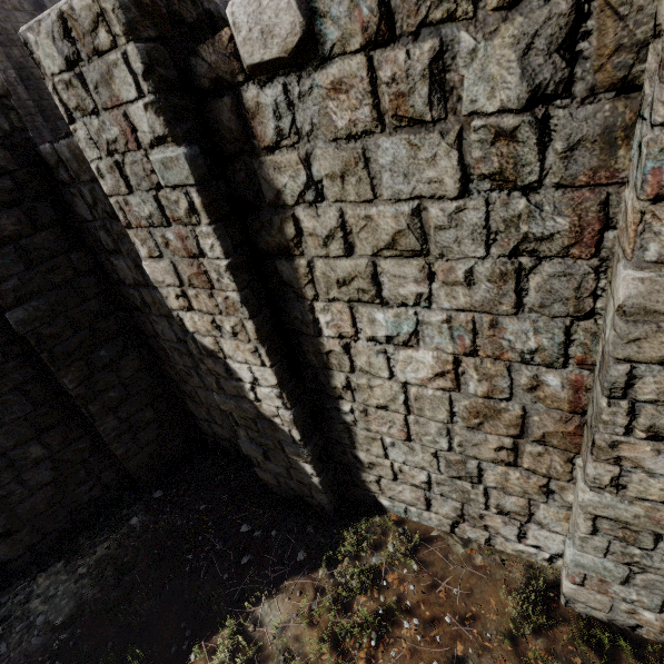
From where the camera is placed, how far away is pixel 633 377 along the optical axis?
2.25 metres

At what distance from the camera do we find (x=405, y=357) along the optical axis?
11.6ft

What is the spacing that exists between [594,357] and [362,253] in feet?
6.50

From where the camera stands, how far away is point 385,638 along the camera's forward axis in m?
4.17

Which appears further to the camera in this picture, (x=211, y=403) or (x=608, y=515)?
(x=211, y=403)

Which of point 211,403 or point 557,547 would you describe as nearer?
point 557,547

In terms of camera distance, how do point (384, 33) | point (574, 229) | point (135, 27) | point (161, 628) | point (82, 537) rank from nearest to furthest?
point (384, 33)
point (574, 229)
point (135, 27)
point (161, 628)
point (82, 537)

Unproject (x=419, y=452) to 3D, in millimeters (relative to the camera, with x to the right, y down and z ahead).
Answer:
(1061, 1442, 4308)

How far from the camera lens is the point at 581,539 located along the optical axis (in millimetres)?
3325

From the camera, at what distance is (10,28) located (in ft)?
57.9

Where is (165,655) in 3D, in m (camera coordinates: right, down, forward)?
(-2.08, 4.04, 4.54)

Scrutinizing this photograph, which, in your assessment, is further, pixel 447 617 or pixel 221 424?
pixel 221 424

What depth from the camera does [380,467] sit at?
4885mm

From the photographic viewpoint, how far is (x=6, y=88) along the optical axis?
417cm

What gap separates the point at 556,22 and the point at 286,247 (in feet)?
7.91

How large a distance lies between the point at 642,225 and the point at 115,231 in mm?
5233

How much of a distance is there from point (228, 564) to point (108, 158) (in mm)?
5433

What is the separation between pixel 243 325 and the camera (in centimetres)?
378

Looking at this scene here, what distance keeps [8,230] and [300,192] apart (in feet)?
13.4

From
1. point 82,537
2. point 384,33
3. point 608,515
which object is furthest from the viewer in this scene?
point 82,537

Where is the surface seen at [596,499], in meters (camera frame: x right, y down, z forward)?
(2.17, 1.37, 2.93)

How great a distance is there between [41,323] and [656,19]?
658 cm

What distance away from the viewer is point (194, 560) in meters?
5.50
